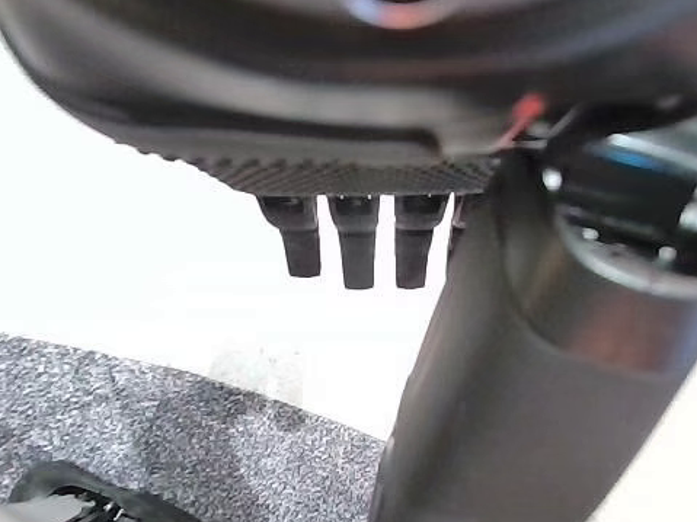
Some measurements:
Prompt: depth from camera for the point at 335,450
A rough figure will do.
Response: 0.51 metres

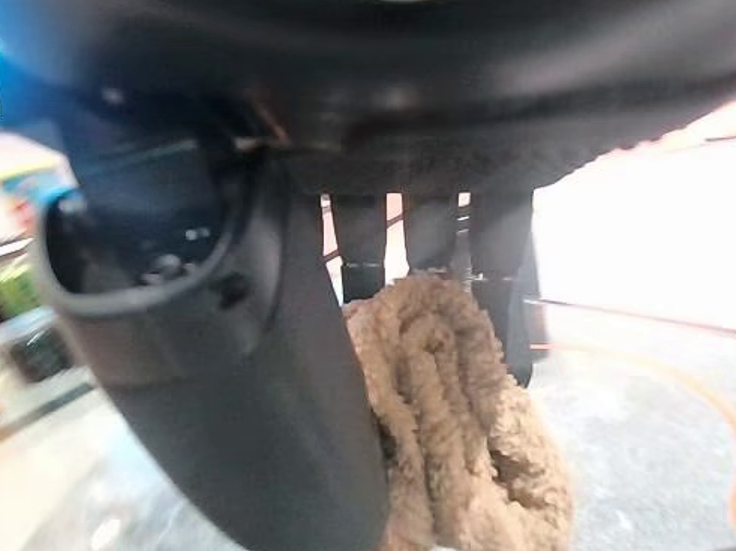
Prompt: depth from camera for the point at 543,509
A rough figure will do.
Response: 0.09 metres

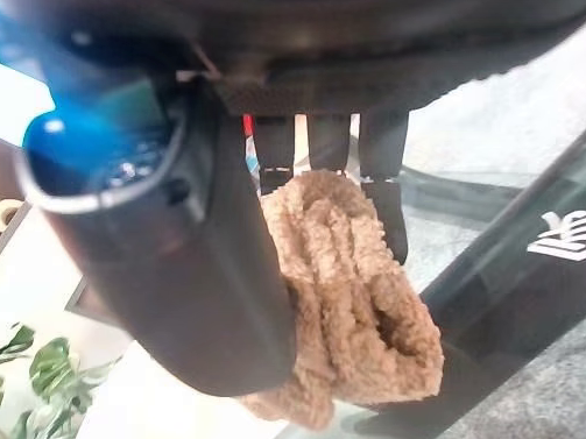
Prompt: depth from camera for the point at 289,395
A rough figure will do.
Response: 0.09 metres

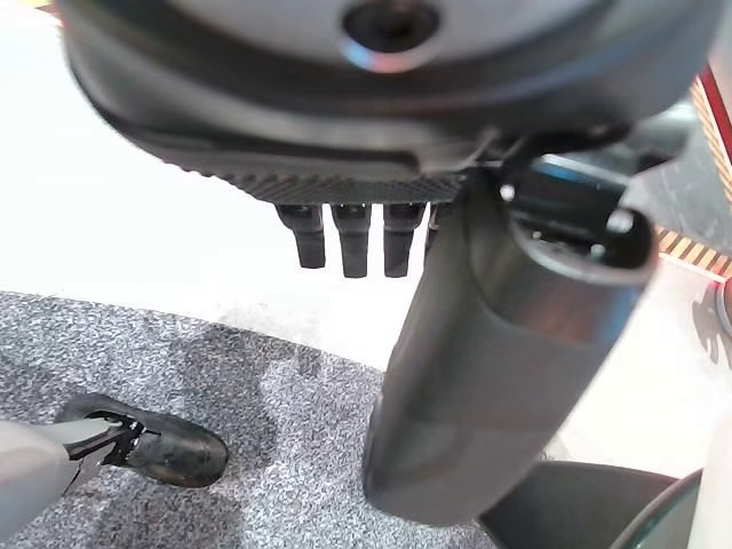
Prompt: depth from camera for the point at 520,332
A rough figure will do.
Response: 0.05 metres

